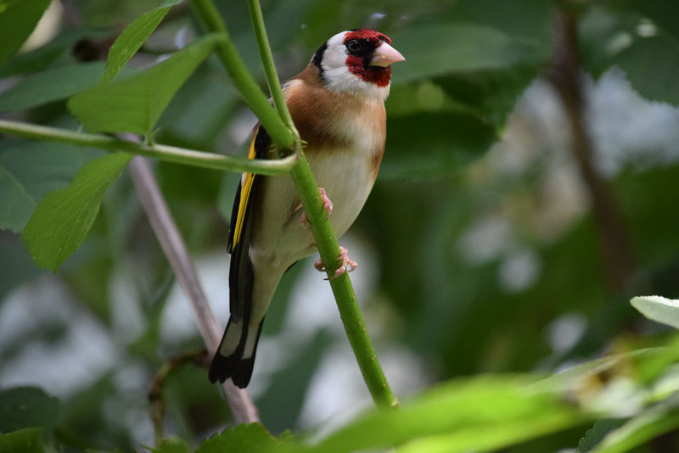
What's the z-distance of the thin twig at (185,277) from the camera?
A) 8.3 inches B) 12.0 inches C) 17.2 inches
C)
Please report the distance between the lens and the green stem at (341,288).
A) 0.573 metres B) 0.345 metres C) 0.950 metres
B)
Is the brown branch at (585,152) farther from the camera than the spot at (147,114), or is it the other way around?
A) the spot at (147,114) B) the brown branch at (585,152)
B)
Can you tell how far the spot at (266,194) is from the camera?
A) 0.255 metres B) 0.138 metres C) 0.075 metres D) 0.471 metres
D)
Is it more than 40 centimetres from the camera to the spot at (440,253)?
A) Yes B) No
A)
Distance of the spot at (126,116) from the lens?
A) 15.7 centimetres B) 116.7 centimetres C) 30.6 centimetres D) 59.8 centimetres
C)
